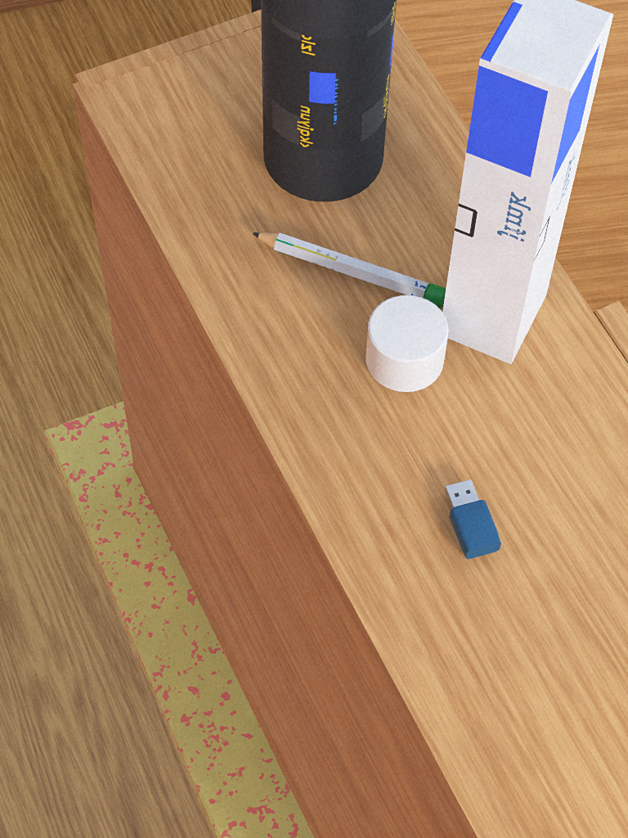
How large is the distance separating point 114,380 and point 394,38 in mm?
1516

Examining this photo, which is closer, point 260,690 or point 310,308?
point 310,308

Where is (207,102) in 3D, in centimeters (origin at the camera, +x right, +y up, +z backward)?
(-5.4, 16.0, -86.1)

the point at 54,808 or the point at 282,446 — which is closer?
the point at 282,446

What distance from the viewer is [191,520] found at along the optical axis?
3.479 ft

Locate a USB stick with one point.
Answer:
(472, 520)

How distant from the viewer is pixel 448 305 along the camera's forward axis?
30.29 inches

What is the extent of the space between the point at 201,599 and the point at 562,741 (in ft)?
1.629

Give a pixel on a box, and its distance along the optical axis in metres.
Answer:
[521,168], 0.669 metres

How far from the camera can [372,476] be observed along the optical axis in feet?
2.478

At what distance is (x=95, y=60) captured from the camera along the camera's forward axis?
2.650 metres

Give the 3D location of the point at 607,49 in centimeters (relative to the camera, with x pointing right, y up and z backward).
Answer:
(17.0, 21.4, -98.4)

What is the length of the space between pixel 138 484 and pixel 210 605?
0.132m

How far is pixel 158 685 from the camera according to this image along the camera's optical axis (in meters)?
1.145

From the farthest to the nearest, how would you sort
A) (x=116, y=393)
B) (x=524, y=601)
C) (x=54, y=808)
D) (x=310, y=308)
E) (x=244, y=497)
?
(x=116, y=393), (x=54, y=808), (x=244, y=497), (x=310, y=308), (x=524, y=601)

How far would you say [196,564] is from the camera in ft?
3.660

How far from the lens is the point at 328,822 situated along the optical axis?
1.016 m

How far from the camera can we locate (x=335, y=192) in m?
0.826

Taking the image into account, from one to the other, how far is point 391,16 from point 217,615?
49.4 cm
